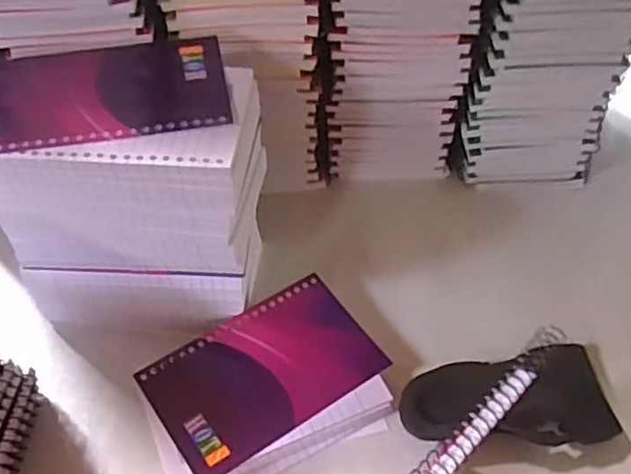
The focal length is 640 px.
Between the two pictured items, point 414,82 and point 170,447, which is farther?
point 414,82

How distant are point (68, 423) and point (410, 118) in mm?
301

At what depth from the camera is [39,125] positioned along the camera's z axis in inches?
15.65

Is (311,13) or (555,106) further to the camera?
(555,106)

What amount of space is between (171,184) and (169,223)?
0.025m

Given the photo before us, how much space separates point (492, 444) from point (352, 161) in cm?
22.9

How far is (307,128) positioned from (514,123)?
142 mm

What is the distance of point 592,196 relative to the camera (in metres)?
0.489

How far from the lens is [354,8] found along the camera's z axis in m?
0.388

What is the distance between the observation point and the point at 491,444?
1.178 feet

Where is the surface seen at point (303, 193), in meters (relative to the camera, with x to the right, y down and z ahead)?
(-0.009, -0.032, 0.490)

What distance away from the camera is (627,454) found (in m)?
0.360

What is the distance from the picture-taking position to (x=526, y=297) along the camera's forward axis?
0.425 metres

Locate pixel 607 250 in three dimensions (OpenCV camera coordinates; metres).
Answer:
(0.204, 0.010, 0.454)

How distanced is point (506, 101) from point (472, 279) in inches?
4.70

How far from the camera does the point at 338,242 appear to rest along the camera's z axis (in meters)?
0.459

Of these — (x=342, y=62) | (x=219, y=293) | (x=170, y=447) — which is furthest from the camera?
(x=342, y=62)

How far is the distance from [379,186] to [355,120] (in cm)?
6.0

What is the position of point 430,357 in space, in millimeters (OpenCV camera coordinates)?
(72, 75, 397)

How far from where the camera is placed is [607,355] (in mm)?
397

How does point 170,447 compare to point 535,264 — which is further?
point 535,264

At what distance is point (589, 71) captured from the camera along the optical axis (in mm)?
419

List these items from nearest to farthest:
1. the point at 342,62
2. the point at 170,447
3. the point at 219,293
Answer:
the point at 170,447, the point at 219,293, the point at 342,62
